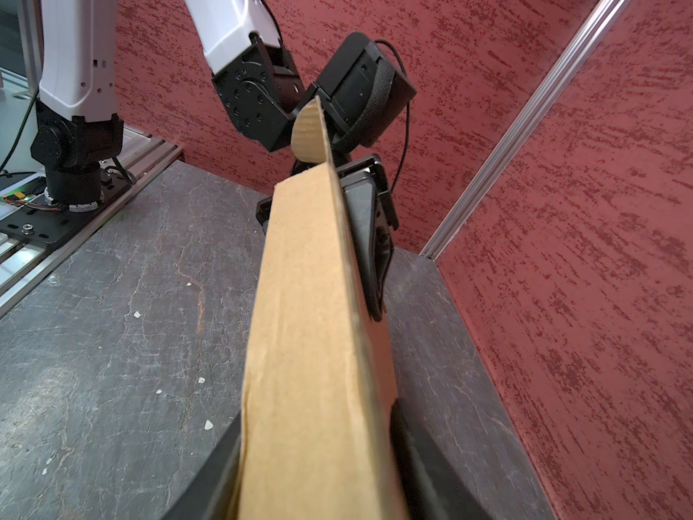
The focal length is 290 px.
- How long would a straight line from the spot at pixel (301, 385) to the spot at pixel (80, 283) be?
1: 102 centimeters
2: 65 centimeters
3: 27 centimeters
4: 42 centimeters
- 4: 42 centimeters
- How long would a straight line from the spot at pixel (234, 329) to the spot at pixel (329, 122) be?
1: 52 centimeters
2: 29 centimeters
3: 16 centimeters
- 2: 29 centimeters
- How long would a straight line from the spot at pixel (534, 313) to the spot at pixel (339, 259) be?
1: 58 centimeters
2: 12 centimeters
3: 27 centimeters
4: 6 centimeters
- 1: 58 centimeters
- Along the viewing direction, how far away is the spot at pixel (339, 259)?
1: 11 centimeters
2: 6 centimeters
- 1: 11 centimeters
